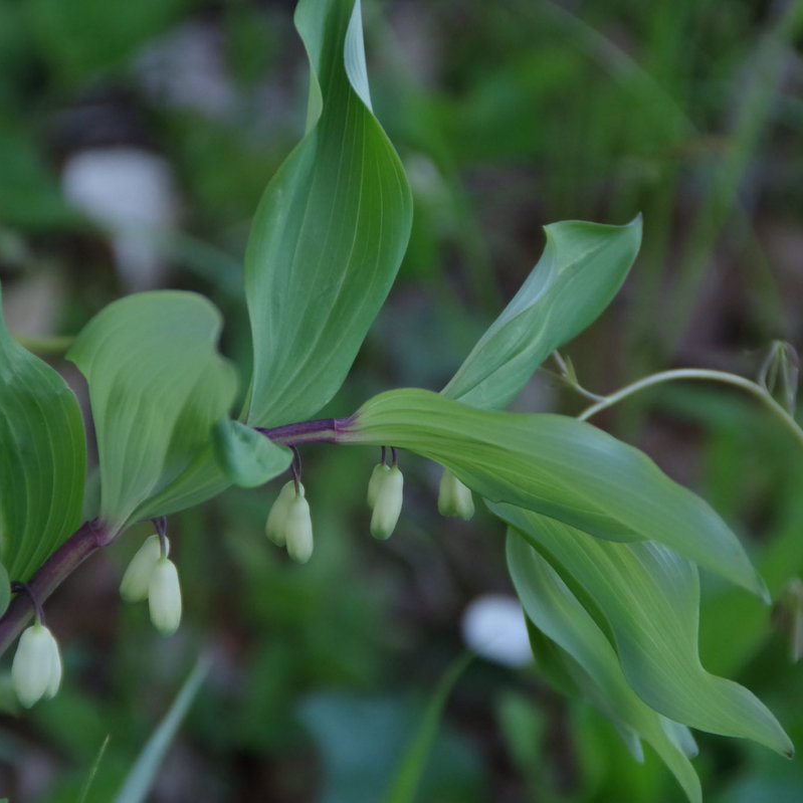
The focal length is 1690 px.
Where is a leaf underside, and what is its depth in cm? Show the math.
Pixel: (557, 472)
Endpoints: (365, 404), (767, 592)
Span in the image = sqrt((767 - 365)**2 + (592 - 404)**2) = 444 px
Physical span ~ 9.3 cm
Distance = focal length * physical span / span in the image = 1690 * 9.3 / 444 = 35.4 cm
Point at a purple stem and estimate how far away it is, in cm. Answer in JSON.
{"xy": [50, 581], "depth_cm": 38.3}
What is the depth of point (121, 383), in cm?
36.4
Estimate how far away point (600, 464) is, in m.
0.351
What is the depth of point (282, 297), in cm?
38.9
